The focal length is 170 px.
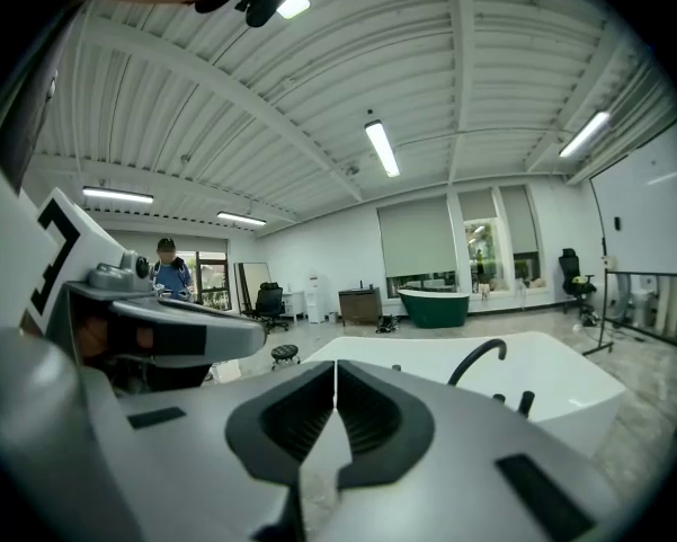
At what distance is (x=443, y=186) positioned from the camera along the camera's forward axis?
3038mm

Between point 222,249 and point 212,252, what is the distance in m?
0.321

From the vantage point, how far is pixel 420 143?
2050 millimetres

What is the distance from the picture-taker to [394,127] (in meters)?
1.776

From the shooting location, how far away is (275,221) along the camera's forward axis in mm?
4717

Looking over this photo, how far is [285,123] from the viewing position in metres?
1.470

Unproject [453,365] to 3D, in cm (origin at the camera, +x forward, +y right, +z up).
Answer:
(85.7, 71.5, -58.5)

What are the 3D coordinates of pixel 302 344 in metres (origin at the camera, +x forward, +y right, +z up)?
(2.652, -0.597, -1.215)

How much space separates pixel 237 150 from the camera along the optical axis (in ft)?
5.878

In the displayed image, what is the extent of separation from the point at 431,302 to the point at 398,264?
126.5cm

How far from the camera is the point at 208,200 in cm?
278.9

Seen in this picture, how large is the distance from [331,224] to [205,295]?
394.5cm

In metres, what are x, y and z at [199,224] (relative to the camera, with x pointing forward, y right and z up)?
(3.647, -3.616, 1.226)

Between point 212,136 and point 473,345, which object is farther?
point 212,136

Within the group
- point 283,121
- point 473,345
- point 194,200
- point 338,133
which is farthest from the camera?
point 194,200

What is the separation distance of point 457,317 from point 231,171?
432.4cm

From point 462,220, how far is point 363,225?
212.3 centimetres

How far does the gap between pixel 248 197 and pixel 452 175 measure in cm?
395.4

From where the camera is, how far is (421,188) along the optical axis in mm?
3235

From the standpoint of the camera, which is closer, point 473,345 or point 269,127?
point 473,345

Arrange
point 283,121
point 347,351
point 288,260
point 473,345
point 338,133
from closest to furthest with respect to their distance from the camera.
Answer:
point 473,345 → point 347,351 → point 283,121 → point 338,133 → point 288,260

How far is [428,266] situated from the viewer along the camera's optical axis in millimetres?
3347

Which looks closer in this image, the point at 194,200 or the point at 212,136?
the point at 212,136
